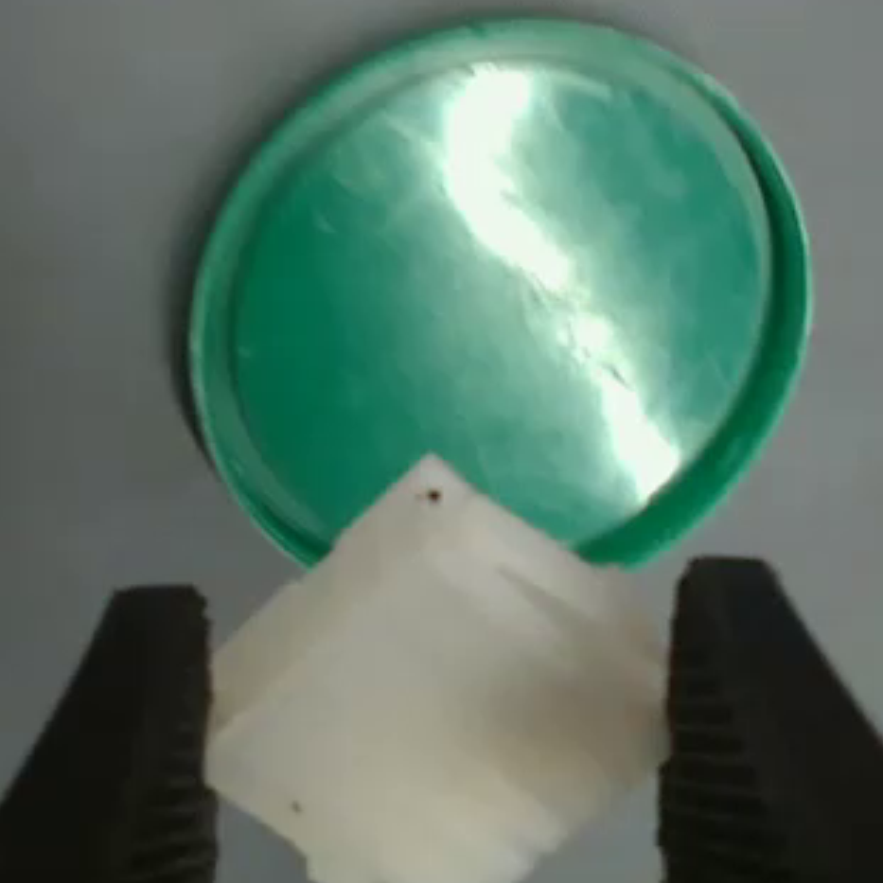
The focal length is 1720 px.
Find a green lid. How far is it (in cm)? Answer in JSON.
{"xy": [512, 254], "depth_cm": 23.4}
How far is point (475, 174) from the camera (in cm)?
23.0
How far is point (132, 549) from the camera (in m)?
0.241
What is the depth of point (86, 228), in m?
0.226
